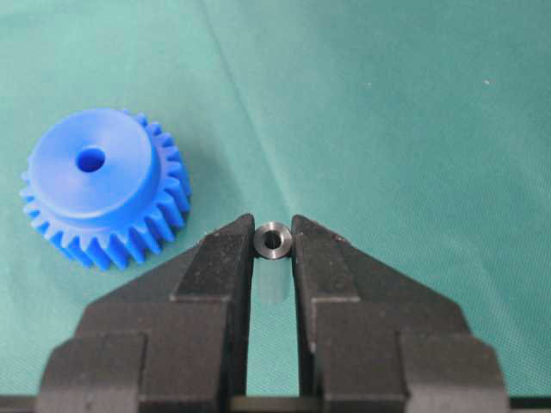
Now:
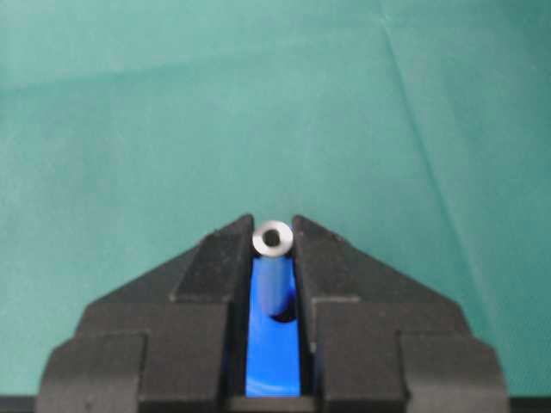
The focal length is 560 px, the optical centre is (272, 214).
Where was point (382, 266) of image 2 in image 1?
on the gripper
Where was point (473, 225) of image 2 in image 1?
[261, 102]
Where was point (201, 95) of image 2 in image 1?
[39, 32]
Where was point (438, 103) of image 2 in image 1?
[234, 15]
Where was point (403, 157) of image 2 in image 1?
[206, 59]
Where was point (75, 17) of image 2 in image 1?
out of view
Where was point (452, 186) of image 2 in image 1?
[245, 75]
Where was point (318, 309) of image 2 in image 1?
on the gripper
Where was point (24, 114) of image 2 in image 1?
out of view
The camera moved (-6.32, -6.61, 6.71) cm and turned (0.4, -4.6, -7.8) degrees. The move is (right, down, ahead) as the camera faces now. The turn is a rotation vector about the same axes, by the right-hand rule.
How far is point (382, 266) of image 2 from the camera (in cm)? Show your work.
In image 1: it moves with the camera, so can't triangulate
Depth by eye ≈ 11.2 cm
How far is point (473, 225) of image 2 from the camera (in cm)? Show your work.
In image 1: (261, 102)
Lens distortion: small
Without the rotation = (261, 102) rotated by (-0.4, 4.6, 7.8) degrees = (321, 108)
Shift in x = 321 − 473 = -152 px
Pixels from centre = 321 − 272 = 49 px
Depth = (focal length × move right − pixels from centre × move ahead) ÷ shift = (560 × (-6.32) − 49 × 6.71) ÷ (-152) = (-3539.2 − 328.79) ÷ (-152) = -3867.99 ÷ (-152) = 25.4 cm
